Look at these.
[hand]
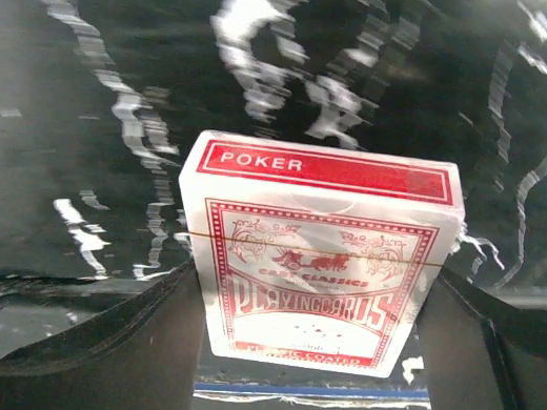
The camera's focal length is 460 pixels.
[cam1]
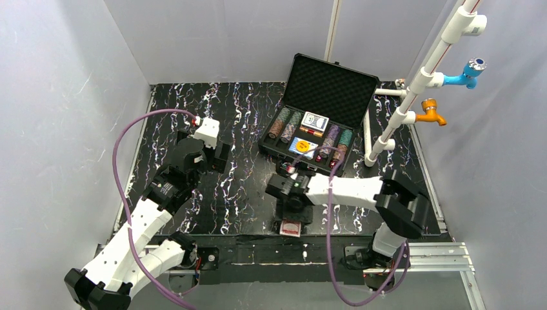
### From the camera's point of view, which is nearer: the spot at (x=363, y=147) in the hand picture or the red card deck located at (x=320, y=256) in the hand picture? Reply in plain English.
In the depth comparison of the spot at (x=363, y=147) in the hand picture and the red card deck located at (x=320, y=256) in the hand picture, the closer one is the red card deck located at (x=320, y=256) in the hand picture.

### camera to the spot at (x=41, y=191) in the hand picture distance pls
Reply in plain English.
Measured from the camera, the spot at (x=41, y=191) in the hand picture is 167mm away.

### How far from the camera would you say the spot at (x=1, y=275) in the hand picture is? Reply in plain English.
The estimated depth of the spot at (x=1, y=275) in the hand picture from the camera is 206mm.

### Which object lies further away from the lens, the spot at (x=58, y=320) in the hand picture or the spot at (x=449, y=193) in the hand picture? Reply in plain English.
Given the spot at (x=58, y=320) in the hand picture and the spot at (x=449, y=193) in the hand picture, the farther one from the lens is the spot at (x=58, y=320) in the hand picture.

